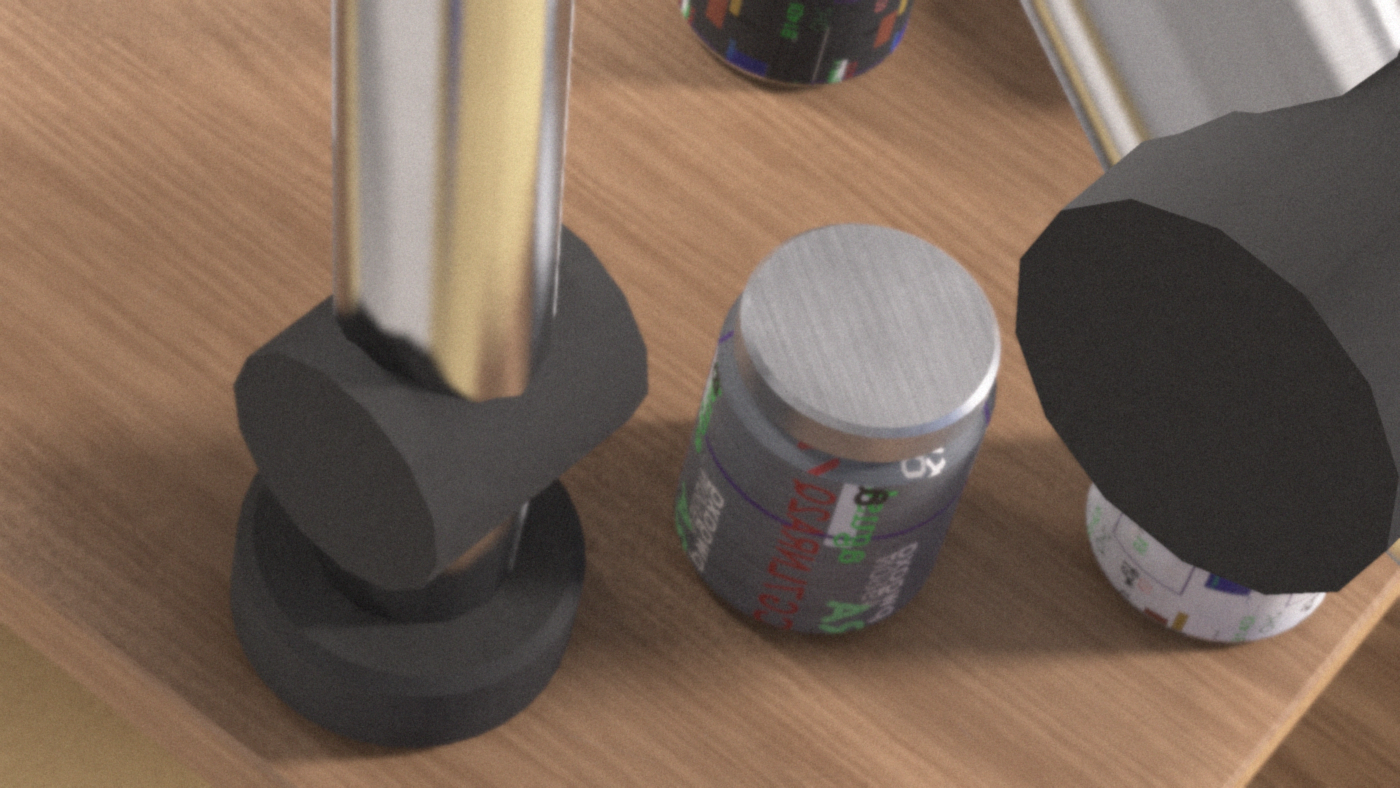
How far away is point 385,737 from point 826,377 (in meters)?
0.153

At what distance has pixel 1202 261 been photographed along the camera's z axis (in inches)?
23.02

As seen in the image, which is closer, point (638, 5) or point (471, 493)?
point (471, 493)

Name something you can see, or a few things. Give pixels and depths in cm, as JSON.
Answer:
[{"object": "jar", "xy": [837, 427], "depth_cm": 103.4}]

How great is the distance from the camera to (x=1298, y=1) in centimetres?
60.1

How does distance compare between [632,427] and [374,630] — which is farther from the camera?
[632,427]

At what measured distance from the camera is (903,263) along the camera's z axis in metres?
1.067

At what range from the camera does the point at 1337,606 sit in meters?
1.149

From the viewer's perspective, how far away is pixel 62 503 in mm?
1098

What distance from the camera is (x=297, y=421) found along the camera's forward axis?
3.251ft

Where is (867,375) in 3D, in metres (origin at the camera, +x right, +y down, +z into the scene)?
(0.044, -0.005, 1.043)

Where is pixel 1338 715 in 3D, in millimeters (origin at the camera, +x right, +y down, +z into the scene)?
(324, 163, 2023)

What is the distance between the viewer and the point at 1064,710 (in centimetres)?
111.3

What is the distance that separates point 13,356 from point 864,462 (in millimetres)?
250

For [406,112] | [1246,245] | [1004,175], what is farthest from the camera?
[1004,175]

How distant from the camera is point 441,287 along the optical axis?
943mm

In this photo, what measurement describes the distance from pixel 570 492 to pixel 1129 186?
54.7cm

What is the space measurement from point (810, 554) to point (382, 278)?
18.1cm
